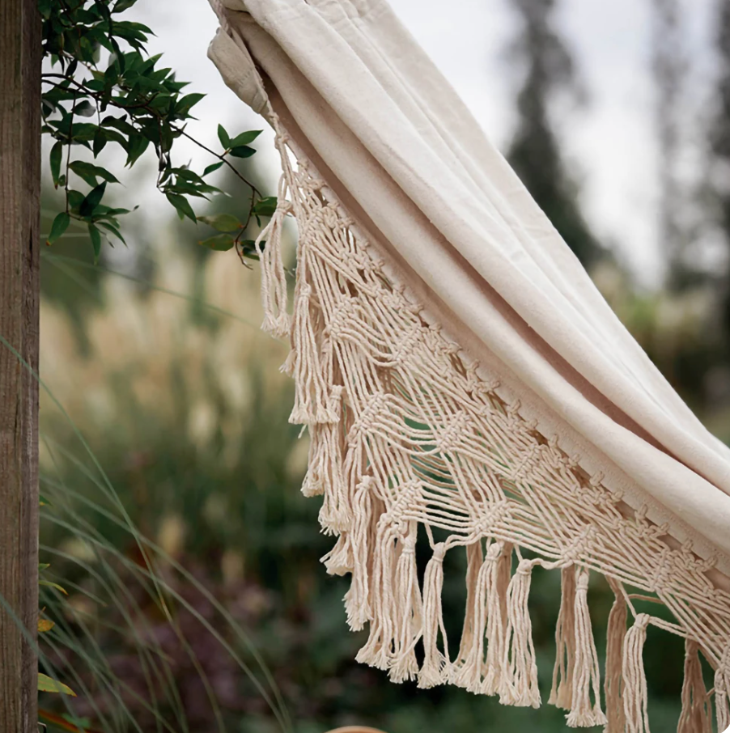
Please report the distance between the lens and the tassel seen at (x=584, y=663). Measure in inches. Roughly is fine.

28 in

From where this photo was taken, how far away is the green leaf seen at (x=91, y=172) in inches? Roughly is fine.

32 in

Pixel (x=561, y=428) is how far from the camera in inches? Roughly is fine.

29 in

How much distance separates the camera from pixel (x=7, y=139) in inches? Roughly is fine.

29 in

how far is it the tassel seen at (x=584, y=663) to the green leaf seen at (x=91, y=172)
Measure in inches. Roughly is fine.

20 in

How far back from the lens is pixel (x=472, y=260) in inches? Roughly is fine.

29 in

